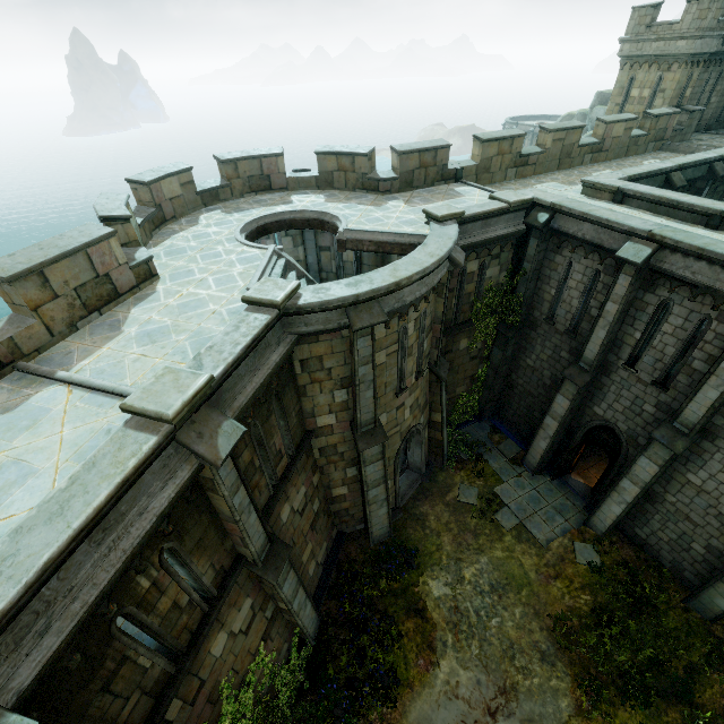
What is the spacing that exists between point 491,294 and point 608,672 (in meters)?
12.4

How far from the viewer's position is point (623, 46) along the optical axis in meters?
20.8

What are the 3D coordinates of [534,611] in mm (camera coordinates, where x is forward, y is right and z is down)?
(11992, 5715, 8263)

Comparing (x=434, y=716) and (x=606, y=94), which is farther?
(x=606, y=94)

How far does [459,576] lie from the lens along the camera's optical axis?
42.5 ft

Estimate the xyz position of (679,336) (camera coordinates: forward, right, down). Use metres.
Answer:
(10.27, 9.01, -0.72)

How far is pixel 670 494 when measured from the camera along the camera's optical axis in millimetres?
11750

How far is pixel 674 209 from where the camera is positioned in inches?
468

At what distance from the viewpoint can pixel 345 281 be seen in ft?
27.5

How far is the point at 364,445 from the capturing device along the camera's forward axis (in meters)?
10.9

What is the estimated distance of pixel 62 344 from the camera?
705 centimetres

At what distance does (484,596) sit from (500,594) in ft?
1.88

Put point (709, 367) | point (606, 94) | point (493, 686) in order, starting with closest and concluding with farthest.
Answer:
1. point (709, 367)
2. point (493, 686)
3. point (606, 94)

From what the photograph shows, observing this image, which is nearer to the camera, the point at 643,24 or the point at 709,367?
the point at 709,367

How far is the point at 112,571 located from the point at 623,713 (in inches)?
528

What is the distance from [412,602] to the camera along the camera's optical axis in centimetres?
1234

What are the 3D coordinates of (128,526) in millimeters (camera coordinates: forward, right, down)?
(4828, -3116, 2195)

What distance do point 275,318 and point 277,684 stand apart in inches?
400

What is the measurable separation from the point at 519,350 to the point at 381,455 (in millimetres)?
8307

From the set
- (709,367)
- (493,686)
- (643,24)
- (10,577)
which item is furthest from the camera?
(643,24)

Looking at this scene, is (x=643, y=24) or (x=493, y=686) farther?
(x=643, y=24)

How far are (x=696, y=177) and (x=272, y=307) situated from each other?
2056cm

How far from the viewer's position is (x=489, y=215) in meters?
12.1
